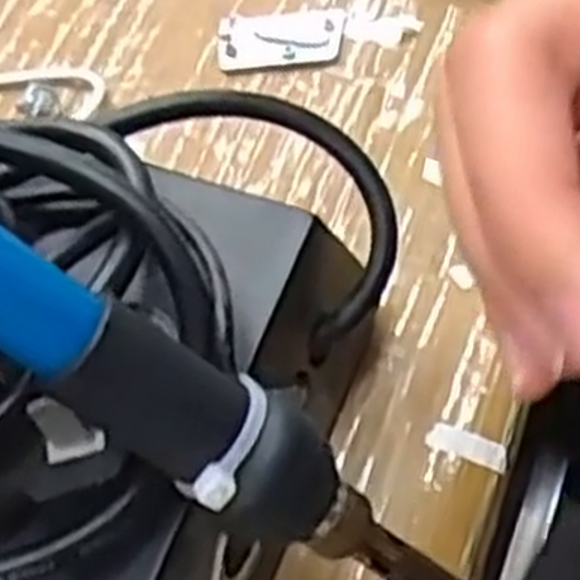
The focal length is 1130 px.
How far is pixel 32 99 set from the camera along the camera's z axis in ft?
1.01

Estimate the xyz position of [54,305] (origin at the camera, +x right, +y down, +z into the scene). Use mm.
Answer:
(-34, 2, 169)

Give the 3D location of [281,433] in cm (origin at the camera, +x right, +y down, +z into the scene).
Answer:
(-0.1, 2.3, 18.9)

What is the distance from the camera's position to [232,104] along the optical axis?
23.9cm

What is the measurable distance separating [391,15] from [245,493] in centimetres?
17.2

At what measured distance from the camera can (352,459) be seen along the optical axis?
25.9cm

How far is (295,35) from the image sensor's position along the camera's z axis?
312 millimetres

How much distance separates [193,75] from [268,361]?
0.11 metres

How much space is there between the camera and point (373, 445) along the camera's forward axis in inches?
10.19

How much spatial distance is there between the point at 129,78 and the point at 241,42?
32 mm

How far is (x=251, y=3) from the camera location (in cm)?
32.1

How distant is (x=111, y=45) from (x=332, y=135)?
10.5 cm

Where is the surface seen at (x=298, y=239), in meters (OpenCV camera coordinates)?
(0.002, -0.010, 0.230)

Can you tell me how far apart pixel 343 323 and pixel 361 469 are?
0.117 feet

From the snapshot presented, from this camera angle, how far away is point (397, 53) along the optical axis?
1.009 feet

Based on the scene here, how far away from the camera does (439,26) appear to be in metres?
0.31

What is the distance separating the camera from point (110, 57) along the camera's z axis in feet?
1.05
